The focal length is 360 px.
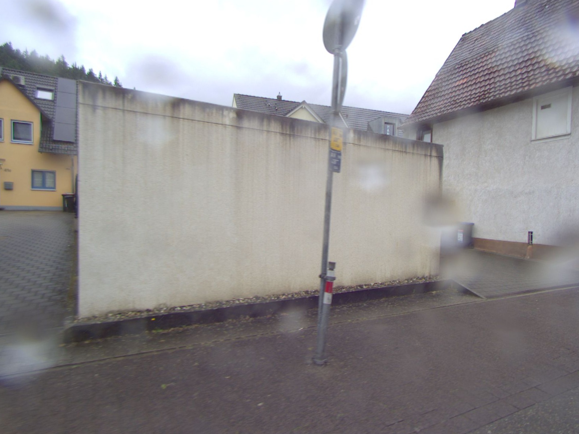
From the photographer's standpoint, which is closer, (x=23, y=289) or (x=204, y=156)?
(x=204, y=156)

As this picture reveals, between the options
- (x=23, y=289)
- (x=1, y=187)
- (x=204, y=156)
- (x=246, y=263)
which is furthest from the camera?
(x=1, y=187)

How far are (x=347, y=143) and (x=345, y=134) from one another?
0.42 feet

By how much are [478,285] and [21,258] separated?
30.0 feet

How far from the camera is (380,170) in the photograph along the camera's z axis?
603 centimetres

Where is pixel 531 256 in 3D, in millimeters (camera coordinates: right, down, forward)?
(7484, 1178, 10760)

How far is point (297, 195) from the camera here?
17.1ft

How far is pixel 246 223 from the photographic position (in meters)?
4.86

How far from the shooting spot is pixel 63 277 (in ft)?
20.5

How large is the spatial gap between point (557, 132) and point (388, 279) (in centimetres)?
803

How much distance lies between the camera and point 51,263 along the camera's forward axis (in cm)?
710

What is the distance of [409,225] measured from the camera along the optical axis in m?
6.48

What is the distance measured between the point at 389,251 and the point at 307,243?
175cm

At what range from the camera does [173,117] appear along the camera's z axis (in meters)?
4.29

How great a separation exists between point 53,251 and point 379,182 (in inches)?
298

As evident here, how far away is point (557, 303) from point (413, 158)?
3.33 m

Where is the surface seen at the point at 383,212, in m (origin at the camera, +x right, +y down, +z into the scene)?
(1.63, -0.07, 6.14)

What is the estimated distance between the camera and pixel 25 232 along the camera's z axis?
1127cm

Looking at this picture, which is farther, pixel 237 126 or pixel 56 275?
pixel 56 275

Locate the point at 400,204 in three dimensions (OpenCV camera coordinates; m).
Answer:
(1.98, -0.22, 6.30)

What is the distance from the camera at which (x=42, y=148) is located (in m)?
21.8

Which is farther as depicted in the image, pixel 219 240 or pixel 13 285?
pixel 13 285

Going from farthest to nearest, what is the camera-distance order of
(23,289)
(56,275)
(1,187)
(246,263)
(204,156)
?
(1,187)
(56,275)
(23,289)
(246,263)
(204,156)
